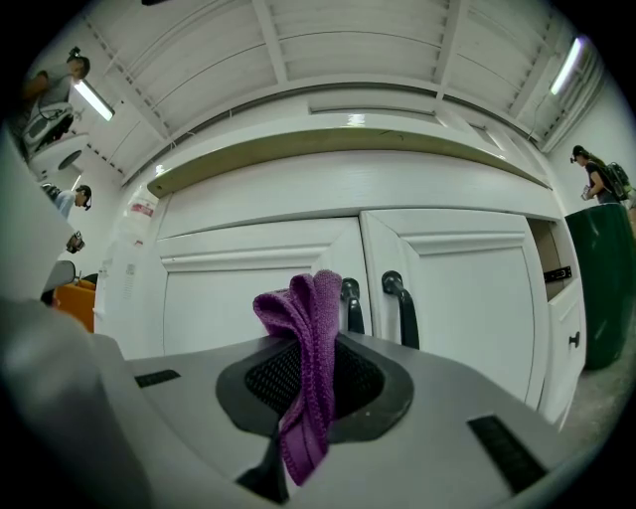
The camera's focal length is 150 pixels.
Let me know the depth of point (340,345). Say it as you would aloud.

Eight centimetres.

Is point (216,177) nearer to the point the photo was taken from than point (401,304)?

No.

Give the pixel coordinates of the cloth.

(309,329)

